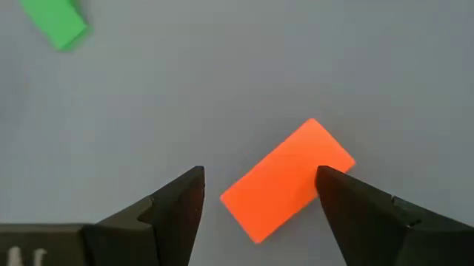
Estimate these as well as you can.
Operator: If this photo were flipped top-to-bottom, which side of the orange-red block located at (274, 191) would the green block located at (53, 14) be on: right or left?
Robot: Left
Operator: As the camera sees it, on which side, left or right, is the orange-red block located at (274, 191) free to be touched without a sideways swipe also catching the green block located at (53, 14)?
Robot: Right
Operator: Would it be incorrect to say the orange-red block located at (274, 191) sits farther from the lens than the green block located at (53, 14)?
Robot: Yes
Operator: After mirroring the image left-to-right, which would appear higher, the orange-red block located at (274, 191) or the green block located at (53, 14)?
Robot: The green block
